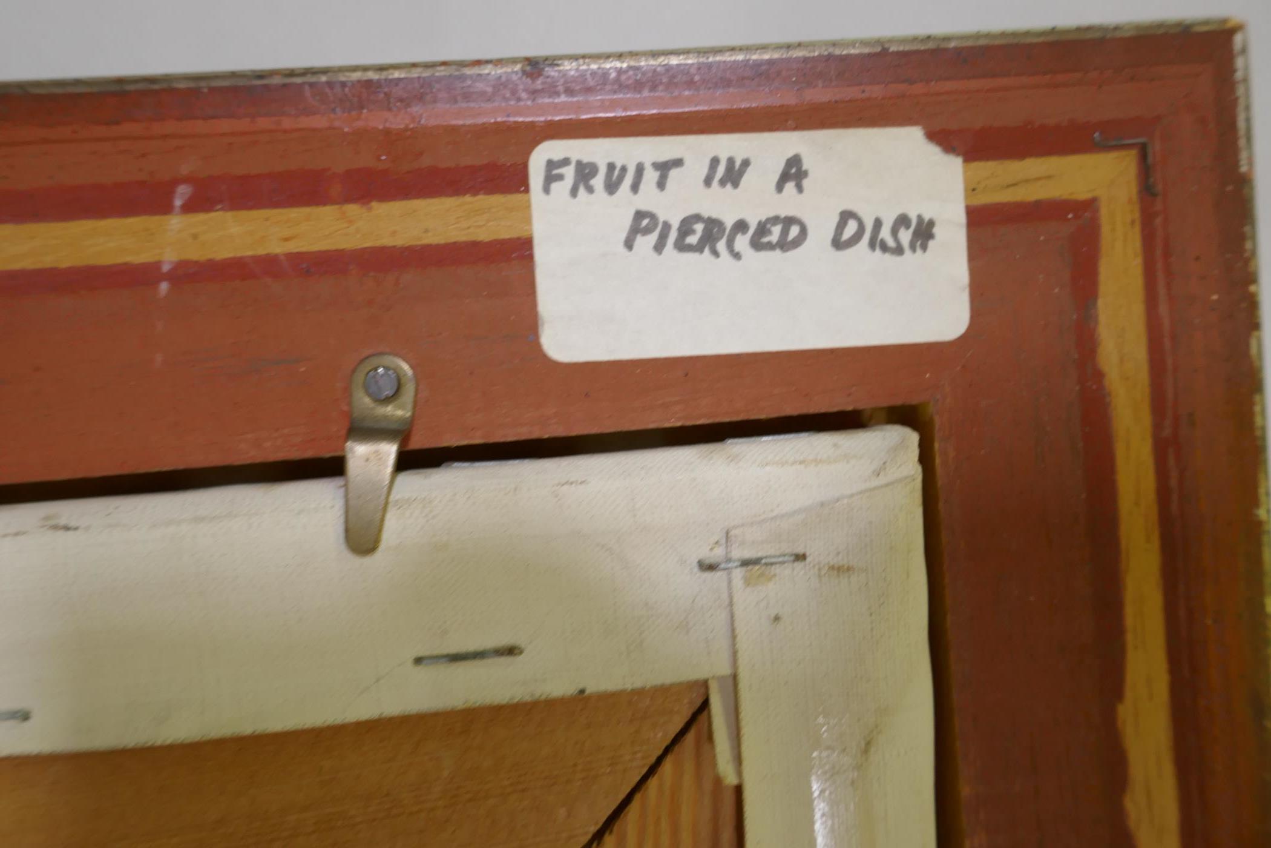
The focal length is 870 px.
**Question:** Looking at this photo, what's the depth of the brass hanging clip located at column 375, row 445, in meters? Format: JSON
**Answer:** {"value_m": 0.105}

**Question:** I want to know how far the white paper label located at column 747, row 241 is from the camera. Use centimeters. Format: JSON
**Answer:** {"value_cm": 11.1}

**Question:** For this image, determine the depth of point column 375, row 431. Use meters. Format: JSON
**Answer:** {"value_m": 0.106}

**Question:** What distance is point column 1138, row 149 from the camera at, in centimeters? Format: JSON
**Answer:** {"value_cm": 11.3}

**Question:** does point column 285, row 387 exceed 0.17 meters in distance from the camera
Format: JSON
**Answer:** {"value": false}

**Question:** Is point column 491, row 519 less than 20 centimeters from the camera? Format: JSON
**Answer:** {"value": true}

